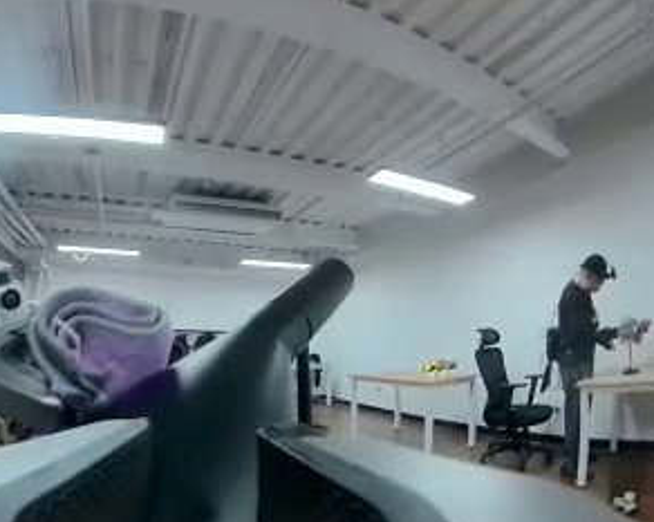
Give me the depth of the cloth.

Roughly 0.13 metres.

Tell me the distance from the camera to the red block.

Not found.

